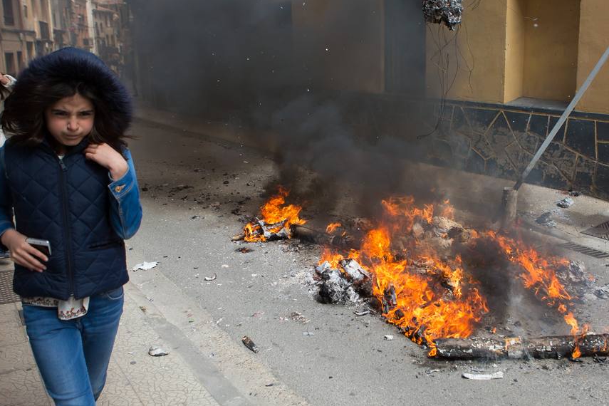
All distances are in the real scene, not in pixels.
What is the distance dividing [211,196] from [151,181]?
153 centimetres

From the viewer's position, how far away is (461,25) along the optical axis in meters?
8.05

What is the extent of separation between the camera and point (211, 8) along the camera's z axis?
14783 millimetres

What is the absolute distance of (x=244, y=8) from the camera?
13533mm

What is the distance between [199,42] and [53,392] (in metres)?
14.8

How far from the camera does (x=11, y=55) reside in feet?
124

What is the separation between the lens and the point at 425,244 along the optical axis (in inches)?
203

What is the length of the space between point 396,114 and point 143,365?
6.70m

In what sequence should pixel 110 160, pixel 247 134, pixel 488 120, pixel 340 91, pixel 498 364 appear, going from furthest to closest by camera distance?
pixel 247 134 > pixel 340 91 > pixel 488 120 > pixel 498 364 > pixel 110 160

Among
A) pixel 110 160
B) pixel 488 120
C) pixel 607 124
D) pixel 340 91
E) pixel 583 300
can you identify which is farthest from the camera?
pixel 340 91

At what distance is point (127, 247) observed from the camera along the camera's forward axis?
20.0 ft

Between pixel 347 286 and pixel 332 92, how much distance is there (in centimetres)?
683

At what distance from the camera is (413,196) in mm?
6559

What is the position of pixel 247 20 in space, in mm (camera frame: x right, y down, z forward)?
(-1254, -4103, 13598)

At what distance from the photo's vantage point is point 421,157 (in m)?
9.05

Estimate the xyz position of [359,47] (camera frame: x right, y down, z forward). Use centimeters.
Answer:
(93, -263, 1006)

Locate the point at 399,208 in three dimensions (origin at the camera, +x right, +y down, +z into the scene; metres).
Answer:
(0.99, 0.05, 6.15)

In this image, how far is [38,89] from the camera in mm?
2159

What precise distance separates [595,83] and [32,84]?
19.8 feet

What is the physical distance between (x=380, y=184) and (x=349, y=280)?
283 cm

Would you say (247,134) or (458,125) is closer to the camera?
(458,125)

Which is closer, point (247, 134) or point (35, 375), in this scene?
point (35, 375)

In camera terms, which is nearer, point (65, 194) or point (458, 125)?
point (65, 194)
